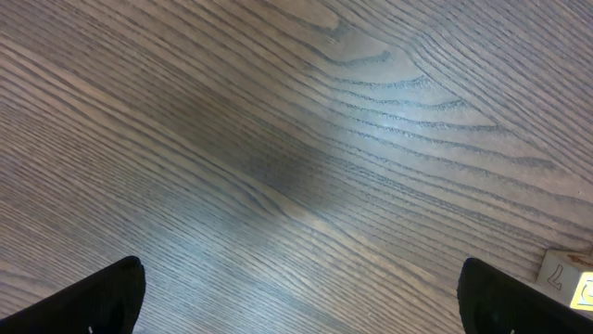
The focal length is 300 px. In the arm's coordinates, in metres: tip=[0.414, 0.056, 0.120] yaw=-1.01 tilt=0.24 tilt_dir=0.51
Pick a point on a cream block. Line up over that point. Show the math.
Cream block: at (565, 276)
Going straight down, the gripper lands at: (294, 176)
Error right in the image: about 0.194 m
Error up in the image: about -0.067 m
Image right, in the arm's axes = (cos(yaw), sin(yaw)) = (cos(-1.01), sin(-1.01)) = (0.532, -0.847)
Image up, in the arm's axes = (-sin(yaw), cos(yaw)) = (0.847, 0.532)
Move = error right * image right + error up * image up = 0.194 * (0.532, -0.847) + (-0.067) * (0.847, 0.532) = (0.046, -0.200) m
Target = tip + move = (0.414, 0.056) + (0.046, -0.200) = (0.460, -0.144) m
Distance to move = sqrt(0.046^2 + (-0.200)^2) = 0.205 m
Lined up already (within 0.02 m)? 0.205 >= 0.02, so no
